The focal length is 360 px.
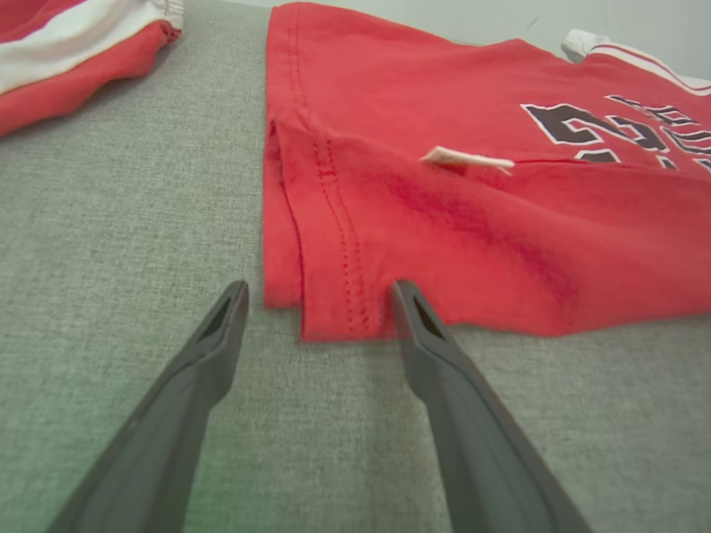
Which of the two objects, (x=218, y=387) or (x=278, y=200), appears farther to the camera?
(x=278, y=200)

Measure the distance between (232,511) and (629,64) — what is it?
382mm

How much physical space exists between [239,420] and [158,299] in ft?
0.131

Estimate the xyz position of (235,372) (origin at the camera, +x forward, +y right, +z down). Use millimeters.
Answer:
(91, -31, 27)

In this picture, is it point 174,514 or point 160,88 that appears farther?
point 160,88

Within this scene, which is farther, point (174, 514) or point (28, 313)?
point (28, 313)

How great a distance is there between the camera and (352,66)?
0.635 ft

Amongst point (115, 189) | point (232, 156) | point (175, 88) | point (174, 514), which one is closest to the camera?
point (174, 514)

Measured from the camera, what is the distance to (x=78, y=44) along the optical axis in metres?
0.130

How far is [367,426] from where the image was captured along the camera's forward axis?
92 millimetres

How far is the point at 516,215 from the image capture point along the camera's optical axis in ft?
0.412

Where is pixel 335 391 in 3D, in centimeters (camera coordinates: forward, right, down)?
(9.4, -0.5, 3.2)

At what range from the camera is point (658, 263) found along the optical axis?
0.133 m

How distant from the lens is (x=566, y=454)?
10.0 centimetres

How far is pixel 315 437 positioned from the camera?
88 millimetres

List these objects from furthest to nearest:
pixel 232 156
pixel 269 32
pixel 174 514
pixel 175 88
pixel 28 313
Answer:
1. pixel 269 32
2. pixel 175 88
3. pixel 232 156
4. pixel 28 313
5. pixel 174 514

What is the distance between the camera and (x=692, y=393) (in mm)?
120

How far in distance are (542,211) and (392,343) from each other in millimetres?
73

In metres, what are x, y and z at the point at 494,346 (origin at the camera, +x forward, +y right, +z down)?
(0.113, 0.040, 0.023)

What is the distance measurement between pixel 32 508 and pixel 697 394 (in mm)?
182

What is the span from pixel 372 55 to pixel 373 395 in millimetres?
193

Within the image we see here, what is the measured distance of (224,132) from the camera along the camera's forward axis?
140 millimetres

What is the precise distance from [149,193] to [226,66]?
9.8cm
